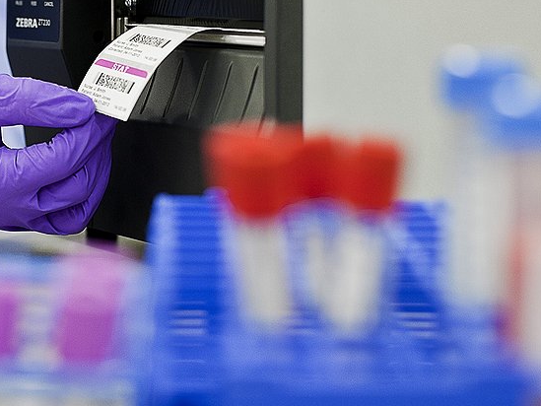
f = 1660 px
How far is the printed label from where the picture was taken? ~88.9 cm
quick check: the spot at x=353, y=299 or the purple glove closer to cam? the spot at x=353, y=299
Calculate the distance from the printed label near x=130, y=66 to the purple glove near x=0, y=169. ~8.9 cm
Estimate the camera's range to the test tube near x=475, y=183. ~55.7 cm
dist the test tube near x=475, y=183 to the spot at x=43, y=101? ~36.1 cm
